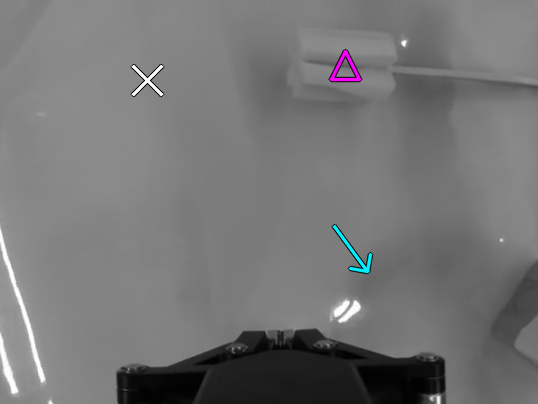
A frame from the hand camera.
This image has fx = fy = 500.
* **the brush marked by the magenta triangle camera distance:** 35 cm
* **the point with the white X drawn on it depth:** 39 cm
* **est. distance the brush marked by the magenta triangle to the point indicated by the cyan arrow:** 15 cm
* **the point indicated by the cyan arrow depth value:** 39 cm
